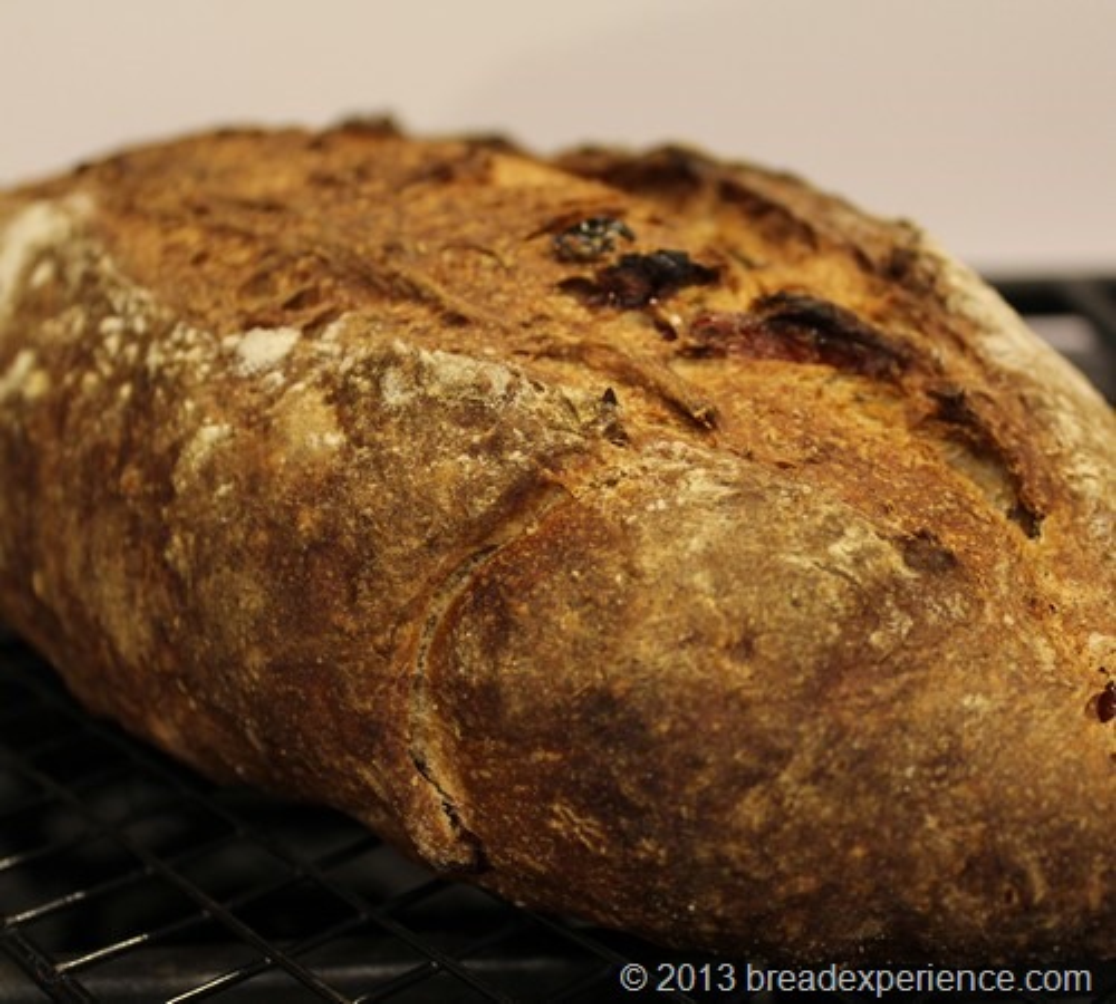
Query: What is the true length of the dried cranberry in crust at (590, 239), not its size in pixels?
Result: Approximately 1.2 centimeters.
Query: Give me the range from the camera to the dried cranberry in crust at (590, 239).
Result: Approximately 40.0 centimeters.
